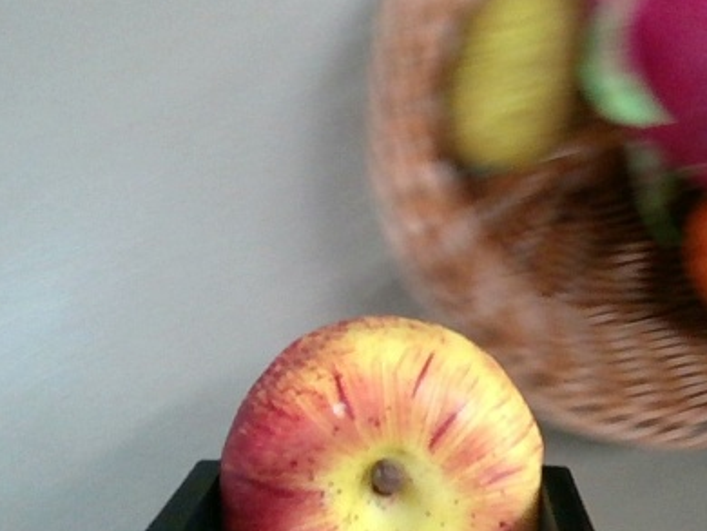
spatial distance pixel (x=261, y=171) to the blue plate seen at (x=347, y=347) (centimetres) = not in frame
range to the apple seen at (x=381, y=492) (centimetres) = 13.7
